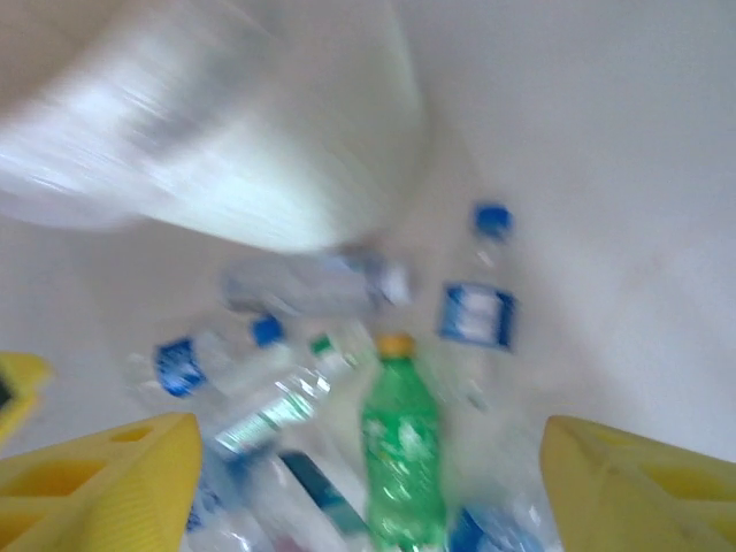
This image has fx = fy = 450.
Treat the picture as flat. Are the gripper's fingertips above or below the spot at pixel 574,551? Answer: The gripper's fingertips appear above the spot at pixel 574,551 in the picture.
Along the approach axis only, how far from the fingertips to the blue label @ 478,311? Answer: About 21.1 centimetres along the axis.
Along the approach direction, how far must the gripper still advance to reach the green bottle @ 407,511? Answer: Something like 14.4 centimetres.
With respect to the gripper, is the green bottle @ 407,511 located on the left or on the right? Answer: Confirmed: right.
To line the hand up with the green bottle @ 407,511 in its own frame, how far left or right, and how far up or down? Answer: It's 2.7 centimetres to the right and 22.4 centimetres down in the gripper's frame.
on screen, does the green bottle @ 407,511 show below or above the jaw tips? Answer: The green bottle @ 407,511 appears below the jaw tips in the frame.
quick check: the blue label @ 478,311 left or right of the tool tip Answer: For the blue label @ 478,311, it's right.
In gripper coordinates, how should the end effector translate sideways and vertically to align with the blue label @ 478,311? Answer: In the gripper's own frame, pointing the fingers straight at the blue label @ 478,311 calls for a shift of 7.8 centimetres to the right and 9.7 centimetres down.
